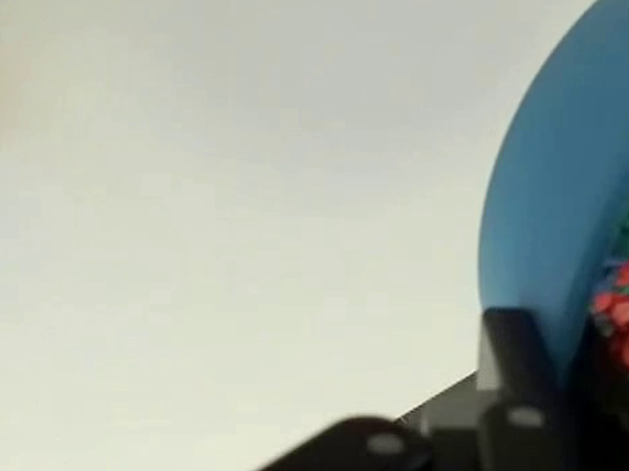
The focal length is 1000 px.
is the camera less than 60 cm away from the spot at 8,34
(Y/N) Y
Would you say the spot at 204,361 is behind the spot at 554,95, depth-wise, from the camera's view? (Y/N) Y
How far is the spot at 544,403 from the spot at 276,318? about 32.6 cm
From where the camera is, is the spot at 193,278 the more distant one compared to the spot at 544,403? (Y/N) Y
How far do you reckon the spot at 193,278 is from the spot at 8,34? about 12.7 cm
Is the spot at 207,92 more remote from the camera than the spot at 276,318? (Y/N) N
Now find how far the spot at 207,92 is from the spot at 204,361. about 12.6 cm
